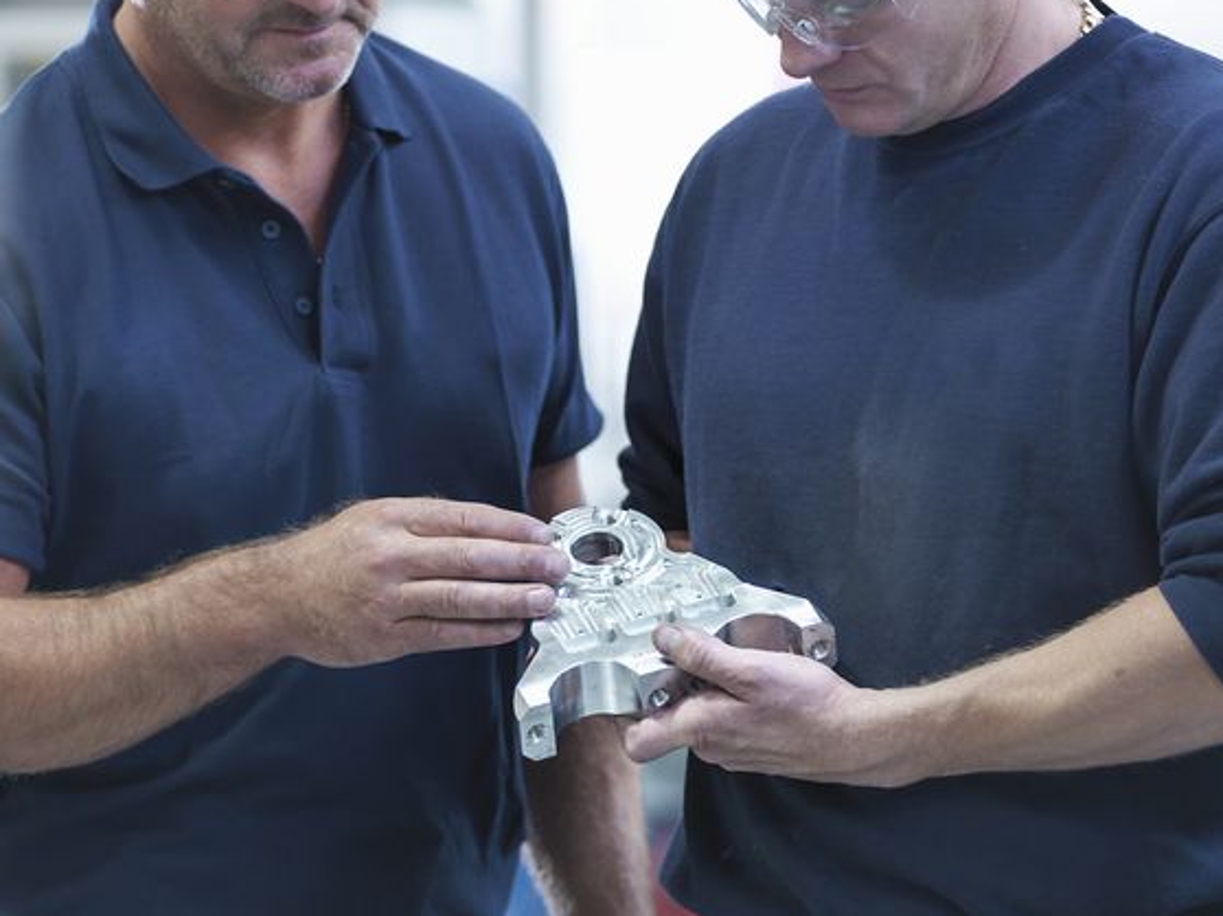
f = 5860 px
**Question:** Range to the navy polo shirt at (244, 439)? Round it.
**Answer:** ~3.3 metres

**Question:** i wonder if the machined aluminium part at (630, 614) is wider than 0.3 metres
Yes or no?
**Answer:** No

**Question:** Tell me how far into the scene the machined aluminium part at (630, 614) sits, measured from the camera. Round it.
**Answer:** ~3.2 metres

